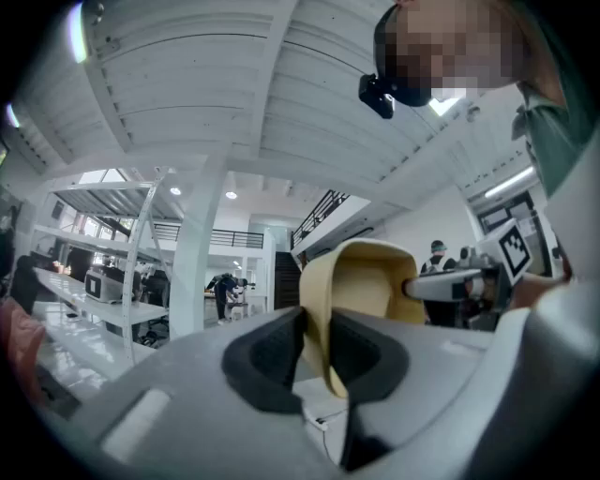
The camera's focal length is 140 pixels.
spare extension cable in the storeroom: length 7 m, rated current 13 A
How far into the scene is point (188, 183), counting from the camera? Roughly is fine.
Answer: 15 feet
Give me the depth of point (223, 134). Roughly is fine.
Answer: 4 feet
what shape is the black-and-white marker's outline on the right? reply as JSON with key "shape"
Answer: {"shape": "square"}
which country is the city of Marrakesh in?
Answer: Morocco
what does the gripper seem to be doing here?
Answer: It seems to be gripping and handling a yellowish object between its black jaws.
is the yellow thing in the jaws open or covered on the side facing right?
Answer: It's open, with its hollow inside showing.
Along the viewing direction, how far away is point (259, 135)? Roughly is fine.
Answer: 4 feet
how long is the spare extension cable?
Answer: 7 m
